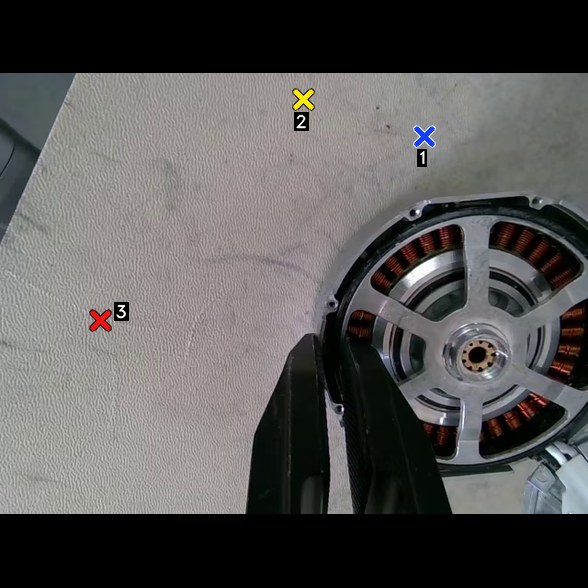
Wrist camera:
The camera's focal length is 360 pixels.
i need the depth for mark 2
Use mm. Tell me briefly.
108 mm from the camera.
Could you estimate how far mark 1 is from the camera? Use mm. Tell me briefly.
120 mm from the camera.
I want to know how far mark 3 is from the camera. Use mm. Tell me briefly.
The camera is 106 mm from mark 3.
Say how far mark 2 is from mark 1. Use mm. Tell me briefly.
Best guess: 43 mm.
